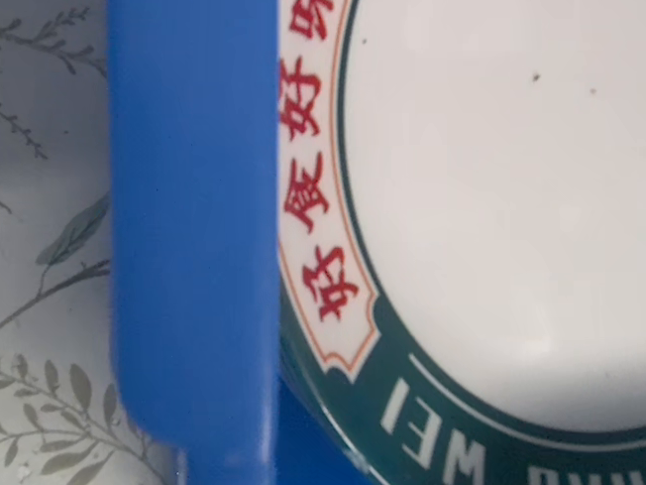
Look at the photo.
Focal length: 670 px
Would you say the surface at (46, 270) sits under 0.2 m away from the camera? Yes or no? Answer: yes
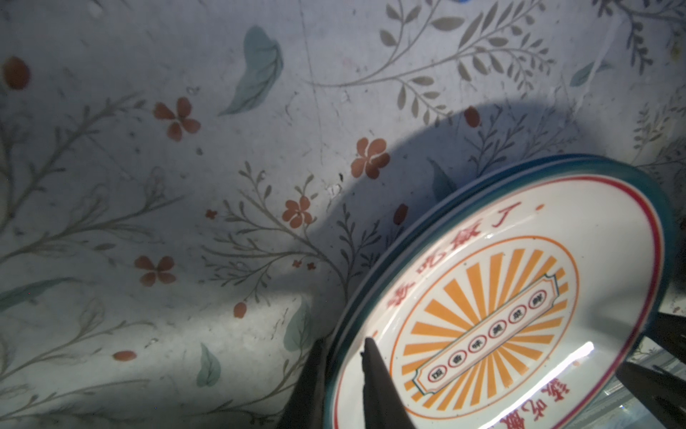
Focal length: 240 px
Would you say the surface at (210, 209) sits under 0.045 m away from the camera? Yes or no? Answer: no
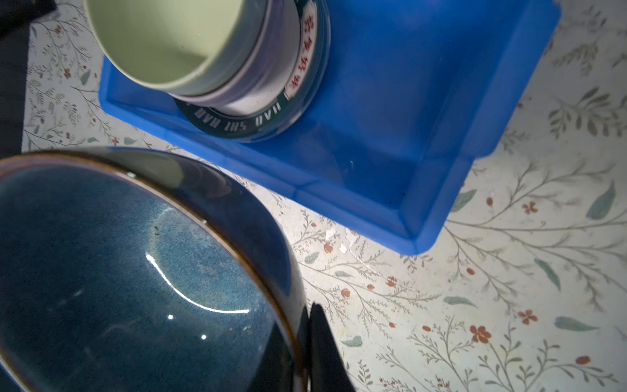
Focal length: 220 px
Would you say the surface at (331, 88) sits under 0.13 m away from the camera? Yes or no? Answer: no
